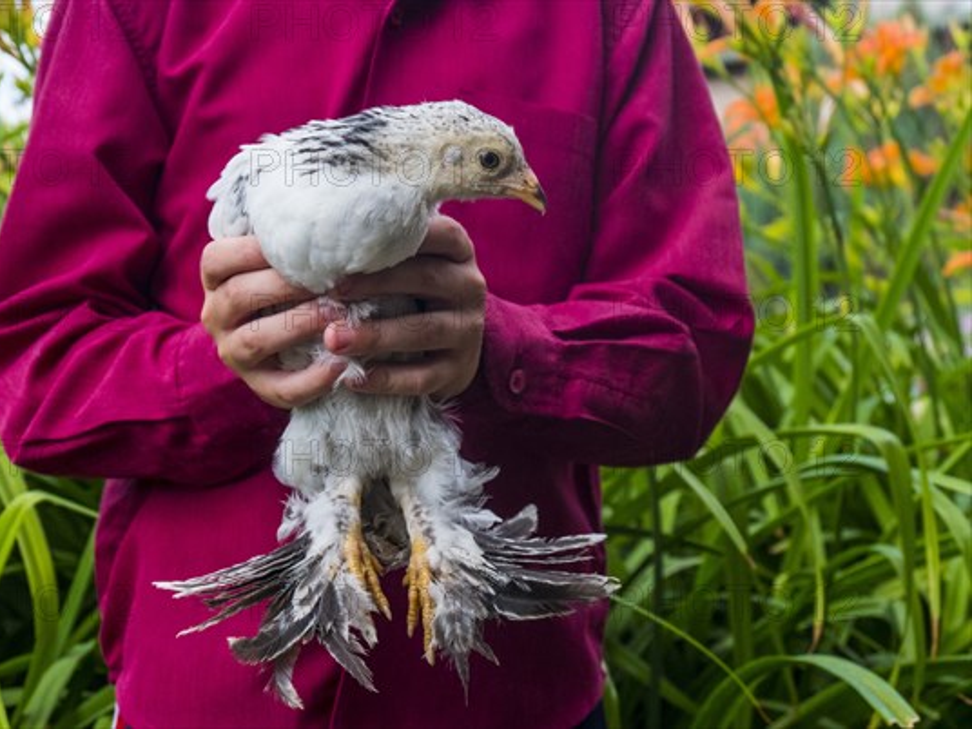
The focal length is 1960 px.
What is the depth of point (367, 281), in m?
0.998
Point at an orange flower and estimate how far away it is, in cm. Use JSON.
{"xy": [889, 46], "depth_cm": 195.7}
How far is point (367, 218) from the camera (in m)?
0.975
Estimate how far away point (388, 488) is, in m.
1.077
